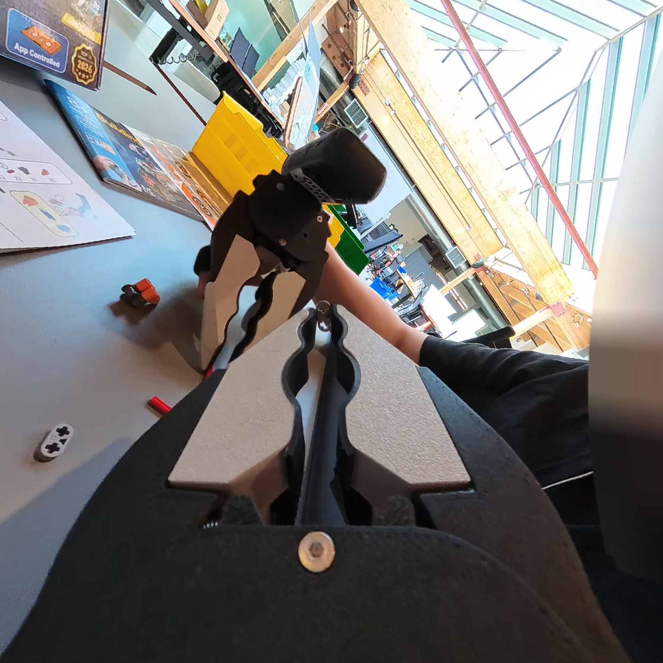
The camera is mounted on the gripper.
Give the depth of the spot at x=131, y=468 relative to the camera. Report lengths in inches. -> 2.6
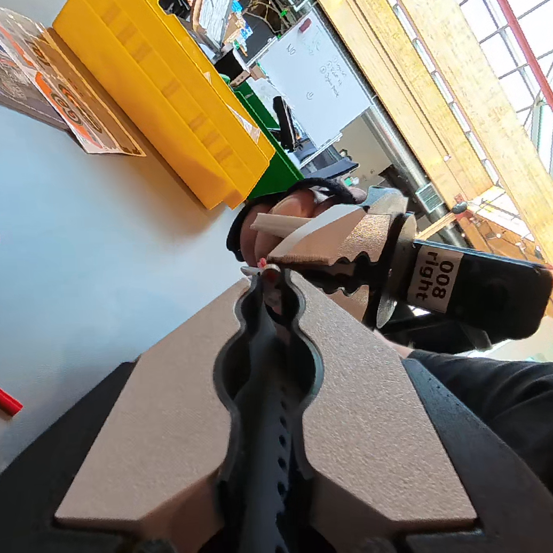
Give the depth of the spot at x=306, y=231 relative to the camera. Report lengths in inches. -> 6.9
